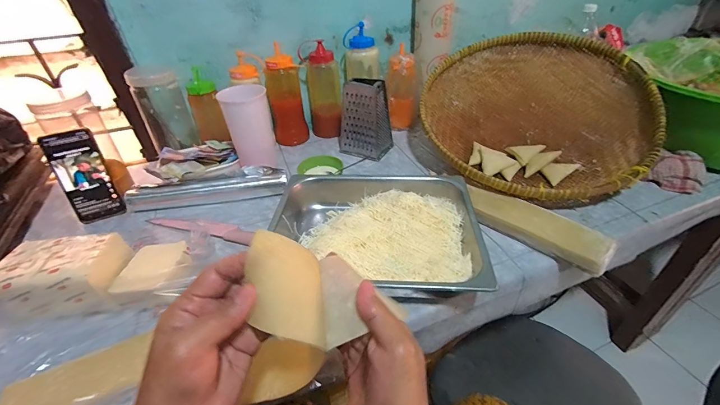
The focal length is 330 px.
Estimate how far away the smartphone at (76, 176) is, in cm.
61.2
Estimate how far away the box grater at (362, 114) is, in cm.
76.4
